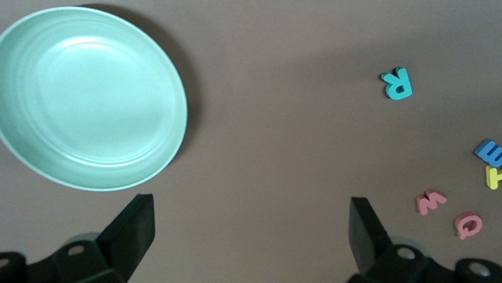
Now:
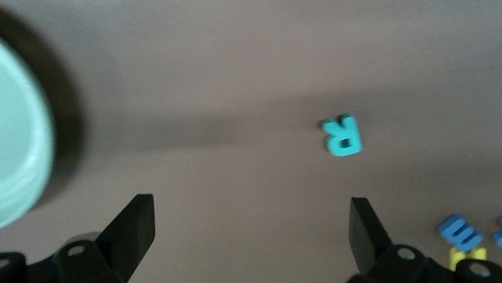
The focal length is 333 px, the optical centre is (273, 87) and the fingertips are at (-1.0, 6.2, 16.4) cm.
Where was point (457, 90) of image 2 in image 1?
[480, 39]
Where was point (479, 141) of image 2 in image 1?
[501, 78]
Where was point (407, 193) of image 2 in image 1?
[449, 125]
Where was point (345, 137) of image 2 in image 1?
[399, 85]
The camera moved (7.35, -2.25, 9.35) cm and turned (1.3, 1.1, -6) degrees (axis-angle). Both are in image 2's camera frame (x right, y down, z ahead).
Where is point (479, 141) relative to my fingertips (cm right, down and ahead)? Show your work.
Same point in image 1: (501, 78)
Lens distortion: small
With the camera's turn undone = (501, 78) rotated by (-1.3, -1.1, 6) degrees = (491, 109)
Parallax in y = 109 − 141 = -32 px
Pixels from centre = 109 − 87 = 22 px
Depth = (focal length × move down − pixels from centre × move ahead) / parallax = (333 × (-2.25) − 22 × 9.35) / (-32) = (-749.25 − 205.7) / (-32) = -954.95 / (-32) = 29.8 cm
Right of the camera ≈ 18.6 cm
Down from the camera ≈ 4.8 cm
Offset = (right, down, depth) − fingertips = (18.6, 4.8, 29.8) − (-1.0, 6.2, 16.4) = (19.6, -1.4, 13.4) cm
Would the fingertips close on that exact spot? no
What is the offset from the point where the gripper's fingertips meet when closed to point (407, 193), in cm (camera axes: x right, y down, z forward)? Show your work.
Same point in image 1: (449, 125)
Lens distortion: small
With the camera's turn undone = (449, 125) rotated by (-1.3, -1.1, 6) degrees = (436, 150)
Parallax in y = 150 − 193 = -43 px
Pixels from centre = 150 − 87 = 63 px
Depth = (focal length × move down − pixels from centre × move ahead) / parallax = (333 × (-2.25) − 63 × 9.35) / (-43) = (-749.25 − 589.05) / (-43) = -1338.3 / (-43) = 31.1 cm
Right of the camera ≈ 12.7 cm
Down from the camera ≈ 10.0 cm
Offset = (right, down, depth) − fingertips = (12.7, 10.0, 31.1) − (-1.0, 6.2, 16.4) = (13.7, 3.8, 14.7) cm
Would the fingertips close on that exact spot? no
